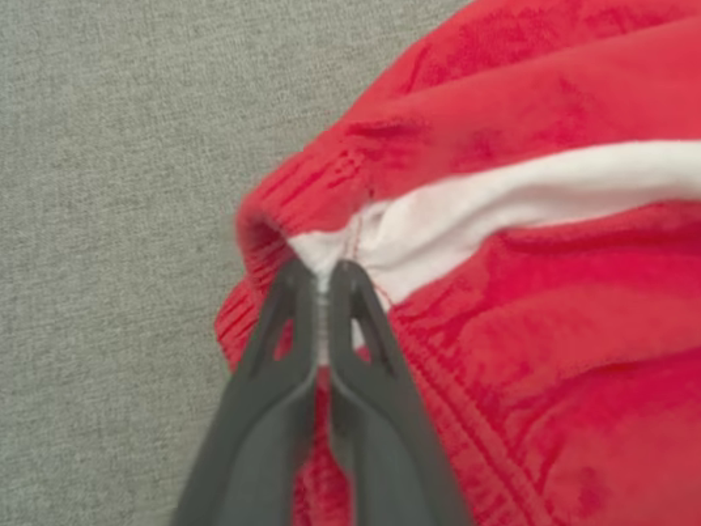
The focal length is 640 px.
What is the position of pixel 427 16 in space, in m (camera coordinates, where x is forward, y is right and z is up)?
(0.221, 0.027, 0.086)

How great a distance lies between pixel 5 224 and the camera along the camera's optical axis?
0.192m

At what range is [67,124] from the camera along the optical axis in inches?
8.08

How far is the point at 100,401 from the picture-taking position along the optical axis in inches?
6.84

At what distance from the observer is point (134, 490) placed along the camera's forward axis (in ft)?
0.547

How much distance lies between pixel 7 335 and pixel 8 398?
0.019 meters

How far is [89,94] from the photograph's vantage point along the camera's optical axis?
0.688 ft

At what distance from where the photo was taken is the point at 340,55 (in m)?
0.215

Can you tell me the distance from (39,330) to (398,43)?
14.8 centimetres

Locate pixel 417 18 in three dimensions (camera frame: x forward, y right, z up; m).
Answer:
(0.221, 0.023, 0.085)

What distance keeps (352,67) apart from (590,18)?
75 millimetres

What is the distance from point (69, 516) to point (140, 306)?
0.194 ft

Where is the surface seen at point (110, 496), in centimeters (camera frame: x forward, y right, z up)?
(16.6, -6.4, -6.2)

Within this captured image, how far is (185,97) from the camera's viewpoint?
0.209 metres

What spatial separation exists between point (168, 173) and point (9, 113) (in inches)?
2.50

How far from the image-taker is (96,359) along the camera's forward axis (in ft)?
0.583

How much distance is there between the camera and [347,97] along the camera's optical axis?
208 millimetres

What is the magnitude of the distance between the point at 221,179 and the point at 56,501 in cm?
10.3
